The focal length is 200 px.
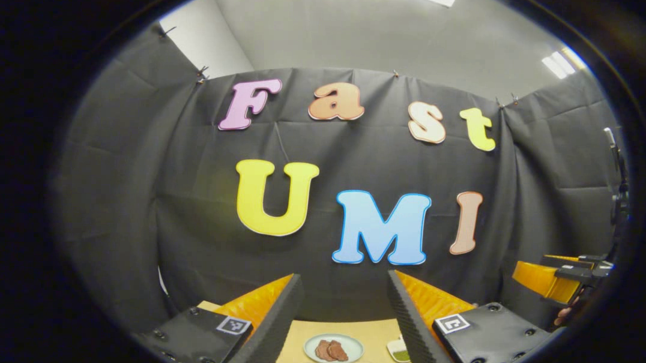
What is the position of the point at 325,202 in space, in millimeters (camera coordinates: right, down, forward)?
(10, 92, 739)

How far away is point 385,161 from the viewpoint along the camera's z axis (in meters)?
0.72

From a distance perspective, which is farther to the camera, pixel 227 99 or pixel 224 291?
pixel 227 99

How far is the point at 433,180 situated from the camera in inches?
26.13

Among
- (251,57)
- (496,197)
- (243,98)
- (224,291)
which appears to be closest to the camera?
(496,197)

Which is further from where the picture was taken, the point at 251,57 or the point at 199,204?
the point at 251,57

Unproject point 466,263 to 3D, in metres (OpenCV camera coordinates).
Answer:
(0.547, 0.358, 0.523)

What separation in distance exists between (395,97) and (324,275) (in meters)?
0.96

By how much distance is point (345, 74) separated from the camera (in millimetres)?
884

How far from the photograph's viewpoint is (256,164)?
78.9cm

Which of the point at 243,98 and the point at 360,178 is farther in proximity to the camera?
the point at 243,98

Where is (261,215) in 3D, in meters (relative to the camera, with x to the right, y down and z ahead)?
(-0.255, 0.156, 0.749)

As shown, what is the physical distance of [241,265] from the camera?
0.70 metres

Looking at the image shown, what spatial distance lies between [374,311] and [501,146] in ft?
3.58

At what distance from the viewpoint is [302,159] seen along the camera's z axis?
0.79 m

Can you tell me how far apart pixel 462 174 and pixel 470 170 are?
0.06 m

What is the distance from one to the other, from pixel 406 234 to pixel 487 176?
500 millimetres

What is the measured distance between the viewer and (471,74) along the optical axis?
4.874ft

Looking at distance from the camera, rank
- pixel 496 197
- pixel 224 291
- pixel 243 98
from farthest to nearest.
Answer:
1. pixel 243 98
2. pixel 224 291
3. pixel 496 197

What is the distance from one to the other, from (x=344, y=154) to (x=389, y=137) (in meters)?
0.20

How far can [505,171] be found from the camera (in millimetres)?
563

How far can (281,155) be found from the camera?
0.81m

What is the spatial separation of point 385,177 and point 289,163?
0.39 m
